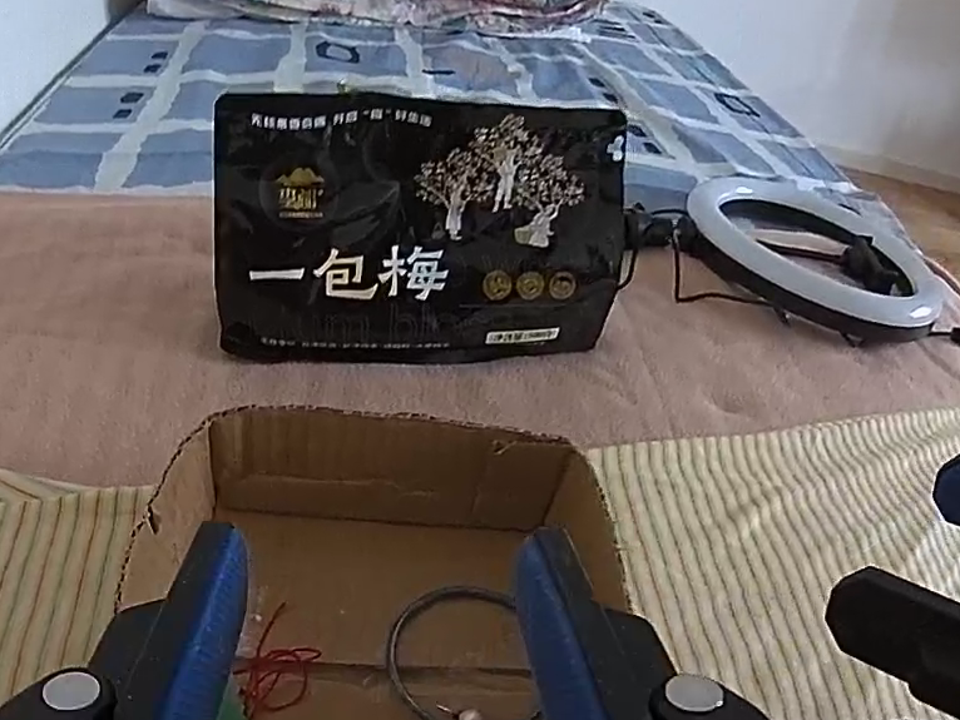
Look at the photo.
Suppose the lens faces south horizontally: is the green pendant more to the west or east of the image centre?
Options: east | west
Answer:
east
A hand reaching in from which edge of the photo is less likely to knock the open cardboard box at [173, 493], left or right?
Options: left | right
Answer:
right
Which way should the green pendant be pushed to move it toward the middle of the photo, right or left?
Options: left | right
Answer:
right
